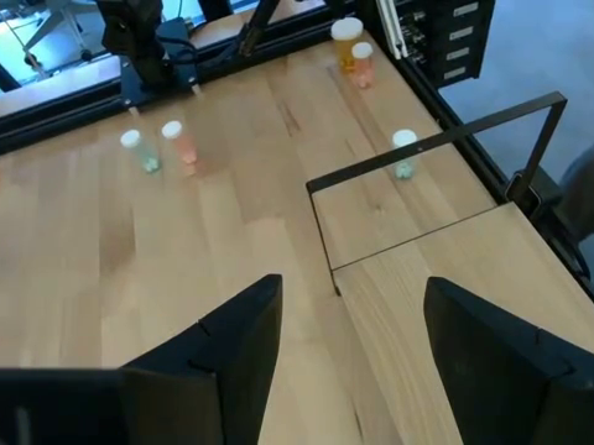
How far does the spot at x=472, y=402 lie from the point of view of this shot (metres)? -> 0.08m
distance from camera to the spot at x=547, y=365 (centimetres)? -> 6cm
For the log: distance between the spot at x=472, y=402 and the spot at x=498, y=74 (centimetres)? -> 184cm
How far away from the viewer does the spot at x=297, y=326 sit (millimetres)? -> 418mm
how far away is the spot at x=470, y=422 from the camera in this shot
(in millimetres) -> 78mm
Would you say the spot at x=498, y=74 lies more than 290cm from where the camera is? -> no
